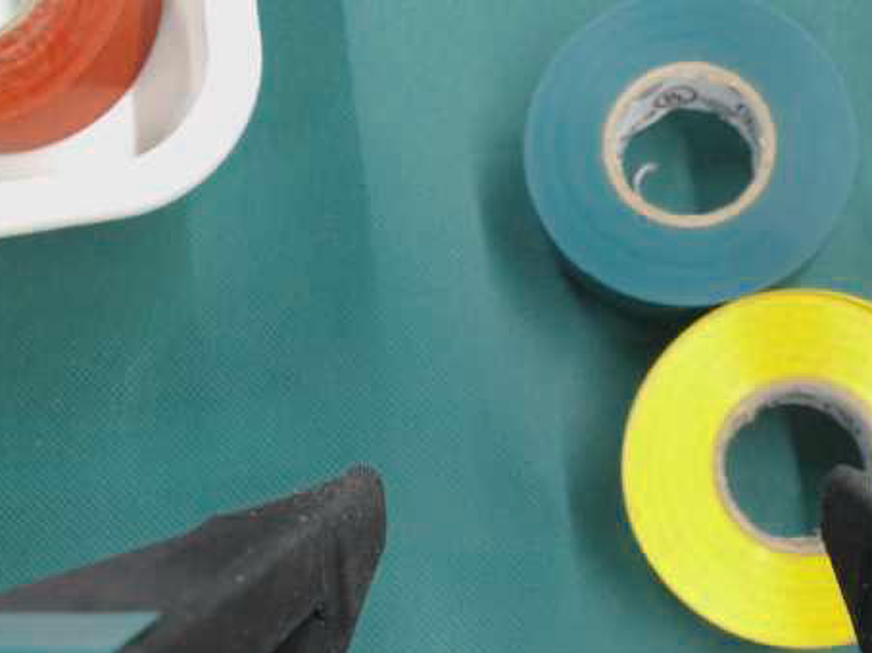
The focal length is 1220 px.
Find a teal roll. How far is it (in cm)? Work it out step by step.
Position in the image: (728, 58)
Opposite edges: (525, 153), (857, 153)
Apparent size = 857 - 525 = 332 px
Physical size ~ 7.1 cm
Depth = focal length * physical size / apparent size = 1220 * 7.1 / 332 = 26.1 cm
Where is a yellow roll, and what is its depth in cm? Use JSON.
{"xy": [826, 350], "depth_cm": 25.1}
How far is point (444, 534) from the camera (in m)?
0.270
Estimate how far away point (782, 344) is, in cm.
25.2
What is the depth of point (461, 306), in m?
0.276
